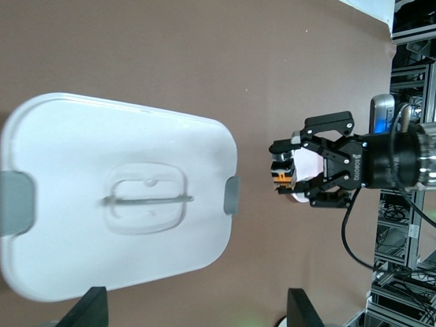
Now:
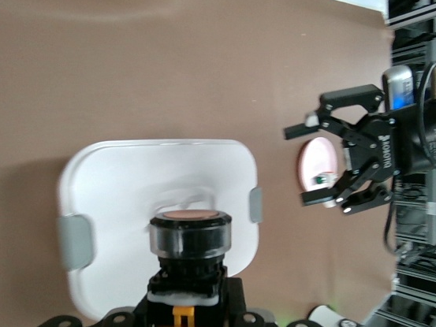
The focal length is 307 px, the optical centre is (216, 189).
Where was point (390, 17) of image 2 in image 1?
[395, 31]
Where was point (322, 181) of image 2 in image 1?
hidden
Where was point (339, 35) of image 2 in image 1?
[342, 38]
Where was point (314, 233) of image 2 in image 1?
[293, 239]
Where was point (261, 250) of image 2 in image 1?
[232, 246]
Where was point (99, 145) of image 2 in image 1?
[55, 96]
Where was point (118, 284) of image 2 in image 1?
[60, 260]
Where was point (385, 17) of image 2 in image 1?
[390, 31]
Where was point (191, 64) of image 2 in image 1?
[183, 38]
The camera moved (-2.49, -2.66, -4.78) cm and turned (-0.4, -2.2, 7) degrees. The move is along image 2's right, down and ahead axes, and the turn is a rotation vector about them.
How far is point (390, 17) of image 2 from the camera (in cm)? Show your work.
Same point in image 1: (395, 31)
Lens distortion: small
With the camera's turn undone = (395, 31) rotated by (0.4, 2.2, -7) degrees = (390, 3)
Shift in y = 3 − 17 = -14 px
Pixels from centre = 3 − 189 = -186 px
Depth = (focal length × move down − pixels from centre × move ahead) ÷ shift = (307 × (-2.66) − (-186) × (-4.78)) ÷ (-14) = (-816.62 − 889.08) ÷ (-14) = -1705.7 ÷ (-14) = 121.8 cm
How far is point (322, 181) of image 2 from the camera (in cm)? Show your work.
Same point in image 1: hidden, so can't triangulate
Estimated depth ≈ 94.4 cm
